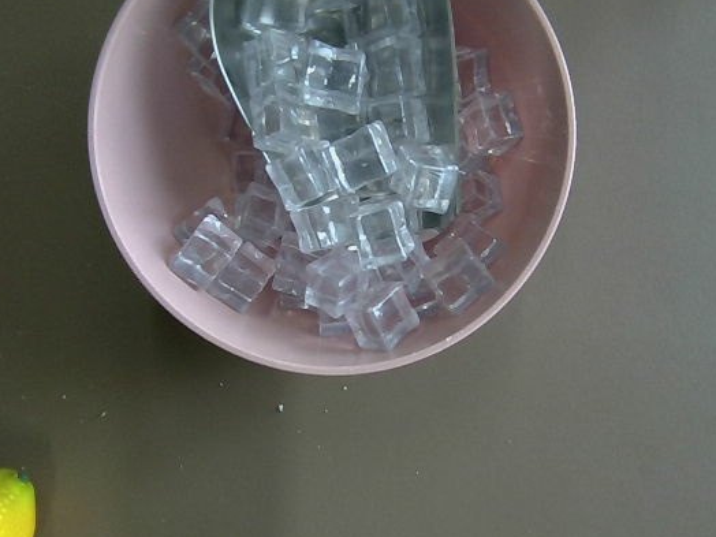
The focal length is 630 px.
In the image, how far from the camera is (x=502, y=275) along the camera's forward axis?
0.276 metres

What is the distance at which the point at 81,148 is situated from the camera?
1.189 ft

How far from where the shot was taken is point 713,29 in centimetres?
36.1

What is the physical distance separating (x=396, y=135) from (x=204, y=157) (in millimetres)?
112

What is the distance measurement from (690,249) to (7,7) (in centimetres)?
41.1

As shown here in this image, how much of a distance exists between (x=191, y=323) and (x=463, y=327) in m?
0.111

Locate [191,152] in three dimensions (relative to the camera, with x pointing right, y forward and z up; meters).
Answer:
(-0.083, 0.322, 0.058)

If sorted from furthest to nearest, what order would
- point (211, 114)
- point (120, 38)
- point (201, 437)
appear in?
point (201, 437) → point (211, 114) → point (120, 38)

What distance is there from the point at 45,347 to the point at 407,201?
22.7 centimetres

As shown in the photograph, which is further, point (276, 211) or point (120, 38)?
point (276, 211)

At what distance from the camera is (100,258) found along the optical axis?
1.179ft

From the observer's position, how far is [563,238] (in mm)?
357

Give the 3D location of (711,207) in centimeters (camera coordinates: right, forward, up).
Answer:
(20.1, 35.6, 3.5)

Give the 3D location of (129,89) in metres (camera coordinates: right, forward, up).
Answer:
(-0.099, 0.279, 0.077)

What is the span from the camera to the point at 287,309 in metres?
0.321

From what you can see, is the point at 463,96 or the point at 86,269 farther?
the point at 86,269

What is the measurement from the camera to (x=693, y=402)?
0.351 meters

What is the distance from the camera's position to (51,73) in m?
0.364

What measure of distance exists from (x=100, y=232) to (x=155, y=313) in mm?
55

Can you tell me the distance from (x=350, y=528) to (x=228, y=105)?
9.39 inches

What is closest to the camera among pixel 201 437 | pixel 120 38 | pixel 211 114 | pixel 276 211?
pixel 120 38

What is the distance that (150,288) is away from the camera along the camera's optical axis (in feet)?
0.851

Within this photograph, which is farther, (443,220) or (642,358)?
(642,358)
